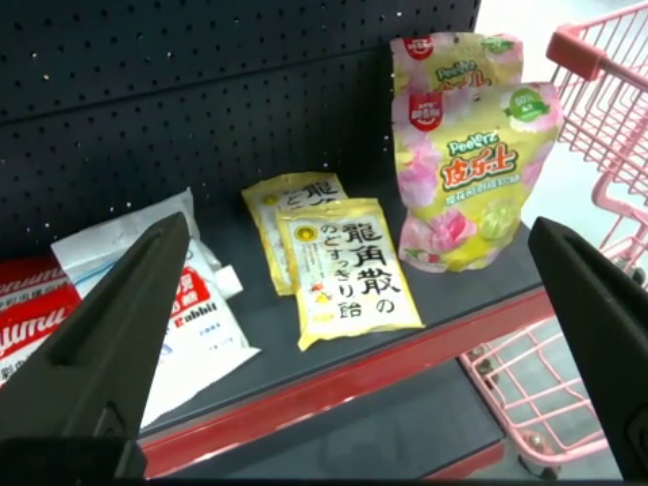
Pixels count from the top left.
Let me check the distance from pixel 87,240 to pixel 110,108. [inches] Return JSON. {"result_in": 5.6}
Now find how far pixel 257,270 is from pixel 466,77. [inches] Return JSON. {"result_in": 13.5}
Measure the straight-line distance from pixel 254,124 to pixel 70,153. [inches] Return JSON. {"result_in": 8.1}
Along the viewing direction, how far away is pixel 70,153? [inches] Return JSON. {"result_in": 19.3}
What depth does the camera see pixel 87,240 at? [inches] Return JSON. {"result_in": 18.2}
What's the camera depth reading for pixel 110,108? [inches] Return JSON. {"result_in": 18.7}
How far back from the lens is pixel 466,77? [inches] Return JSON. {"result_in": 21.2}
